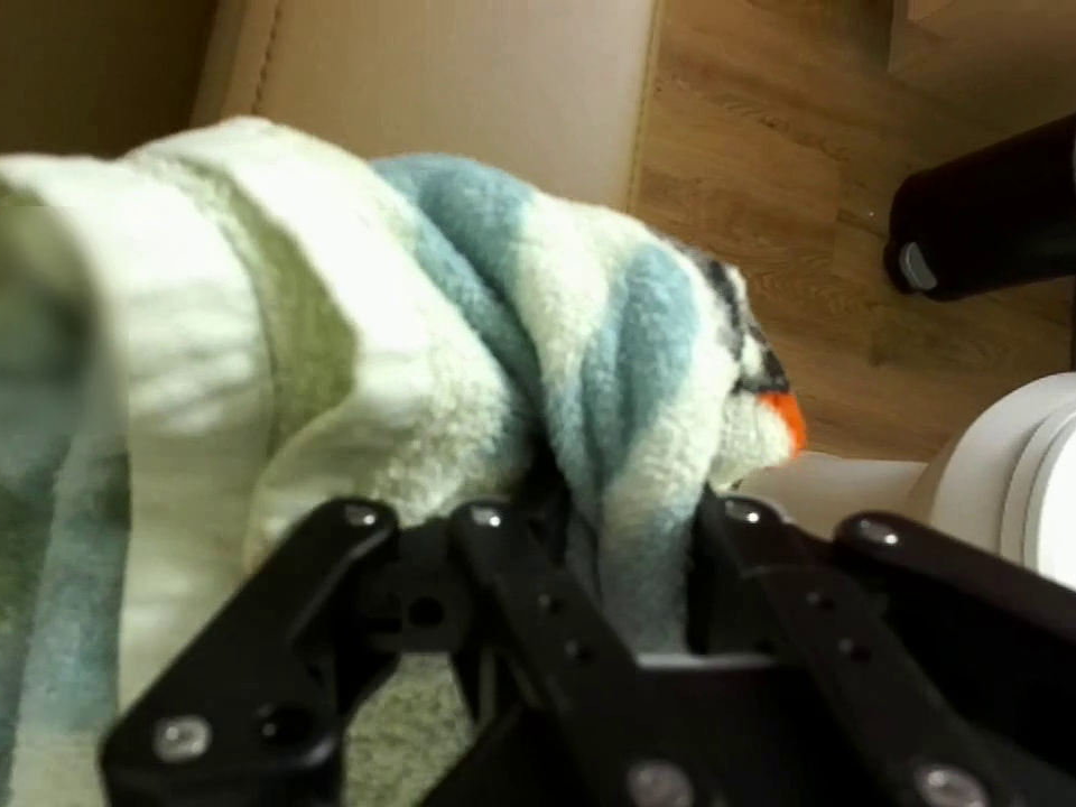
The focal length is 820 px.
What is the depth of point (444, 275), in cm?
15.1
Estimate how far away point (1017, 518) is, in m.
0.636
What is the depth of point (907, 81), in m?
1.252
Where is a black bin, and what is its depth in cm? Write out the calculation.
Position in the image: (1029, 195)
Endpoints: (1018, 134), (1046, 279)
Span in the image = √((1046 − 1018)² + (279 − 134)²) = 148 px
Physical span ≈ 19.4 cm
Depth = focal length × physical span ÷ span in the image = 820 × 19.4 ÷ 148 = 107.5 cm
